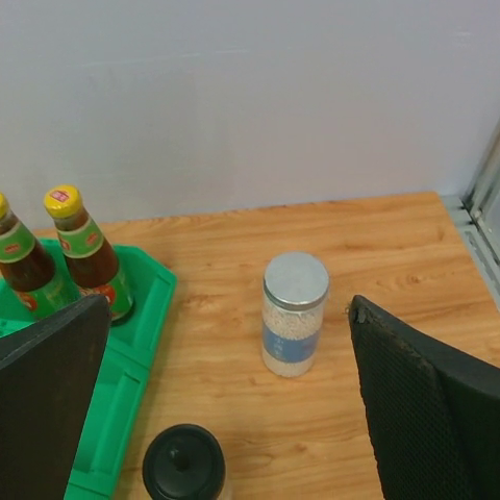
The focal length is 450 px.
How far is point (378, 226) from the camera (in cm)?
62.0
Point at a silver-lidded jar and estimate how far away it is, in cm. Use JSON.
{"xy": [296, 275], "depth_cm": 39.1}
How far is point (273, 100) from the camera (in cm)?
52.3
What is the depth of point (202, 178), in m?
0.603
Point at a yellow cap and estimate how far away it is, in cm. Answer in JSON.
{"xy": [63, 202], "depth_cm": 39.7}
